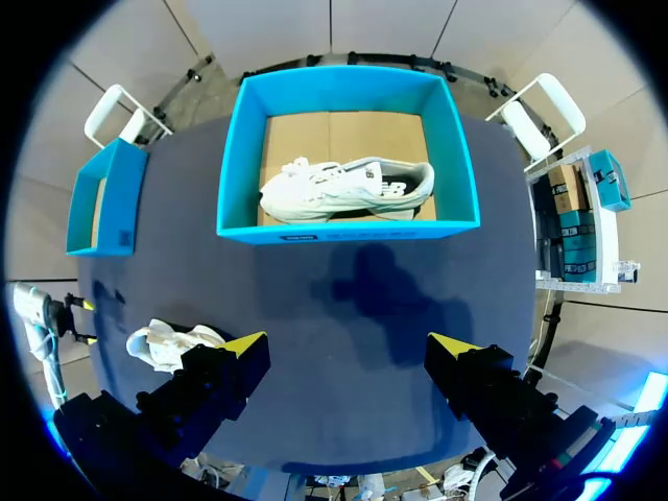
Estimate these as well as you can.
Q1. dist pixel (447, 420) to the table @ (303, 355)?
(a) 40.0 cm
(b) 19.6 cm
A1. a

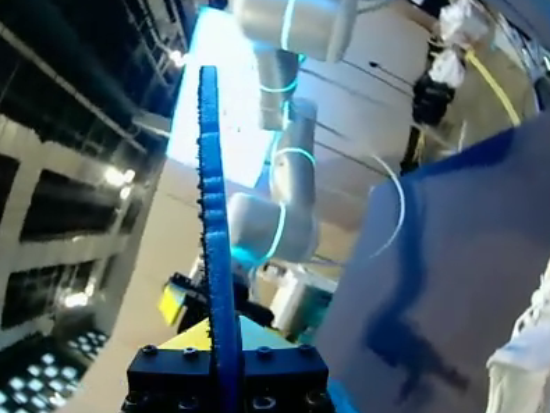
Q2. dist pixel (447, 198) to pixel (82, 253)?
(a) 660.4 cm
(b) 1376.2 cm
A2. a

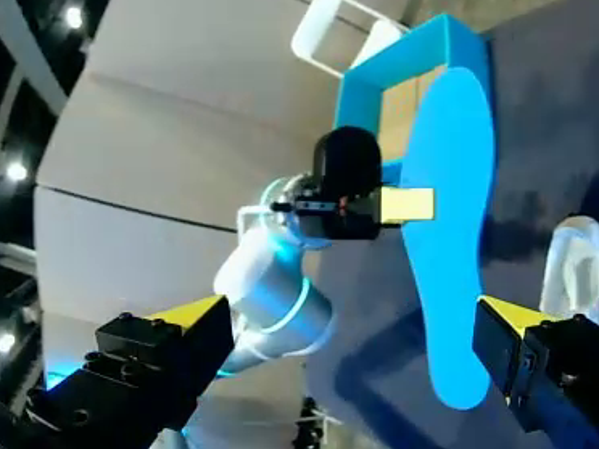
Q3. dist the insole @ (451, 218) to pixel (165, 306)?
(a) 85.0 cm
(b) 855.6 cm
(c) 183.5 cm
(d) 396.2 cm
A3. c

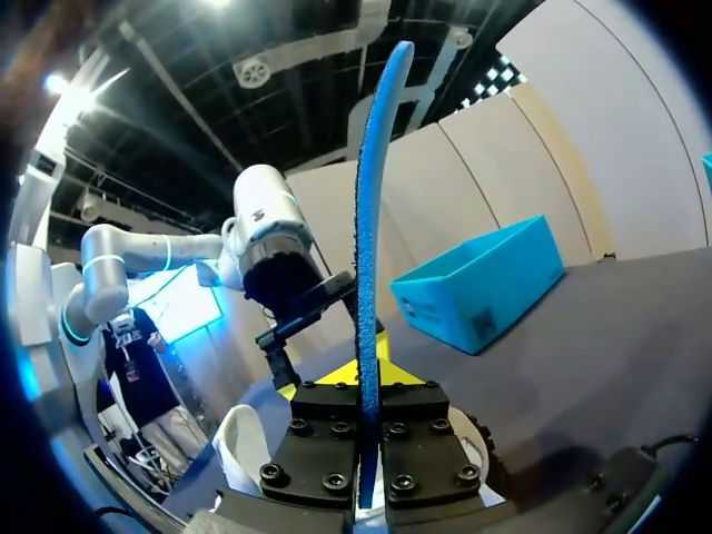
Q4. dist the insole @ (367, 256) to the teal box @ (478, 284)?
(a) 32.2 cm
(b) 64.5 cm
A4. a

